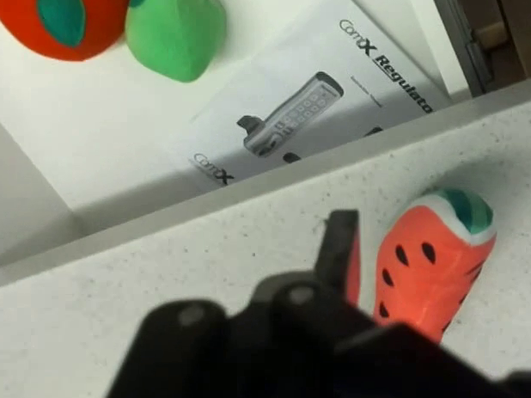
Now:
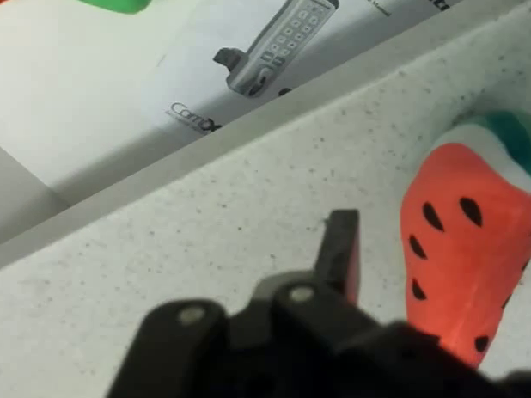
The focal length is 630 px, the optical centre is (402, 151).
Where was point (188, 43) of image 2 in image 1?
[218, 108]
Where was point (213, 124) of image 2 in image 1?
[226, 174]
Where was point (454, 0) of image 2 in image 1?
[432, 103]
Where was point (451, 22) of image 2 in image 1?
[429, 125]
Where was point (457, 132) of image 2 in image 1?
[424, 199]
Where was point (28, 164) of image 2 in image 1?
[60, 189]
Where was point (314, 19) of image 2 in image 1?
[322, 102]
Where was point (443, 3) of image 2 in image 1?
[424, 103]
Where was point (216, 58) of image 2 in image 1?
[239, 122]
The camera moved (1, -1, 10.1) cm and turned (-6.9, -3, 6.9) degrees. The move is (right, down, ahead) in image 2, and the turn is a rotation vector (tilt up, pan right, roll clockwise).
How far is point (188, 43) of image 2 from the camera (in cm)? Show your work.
Same point in image 1: (218, 108)
Lens distortion: small
Without the rotation = (218, 108) rotated by (6.9, 3, -6.9) degrees = (243, 53)
Disparity in x = 243 - 188 = 55 px
Pixels from centre = 243 - 402 = -159 px
Depth = (focal length * move right - pixels from centre * move ahead) / disparity = (630 * 1 - (-159) * 10.1) / 55 = (630 - (-1605.9)) / 55 = 2235.9 / 55 = 40.7 cm
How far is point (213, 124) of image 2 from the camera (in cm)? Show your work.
Same point in image 1: (226, 174)
Lens distortion: small
Without the rotation = (226, 174) rotated by (6.9, 3, -6.9) degrees = (260, 117)
Disparity in x = 260 - 213 = 47 px
Pixels from centre = 260 - 402 = -142 px
Depth = (focal length * move right - pixels from centre * move ahead) / disparity = (630 * 1 - (-142) * 10.1) / 47 = (630 - (-1434.2)) / 47 = 2064.2 / 47 = 43.9 cm
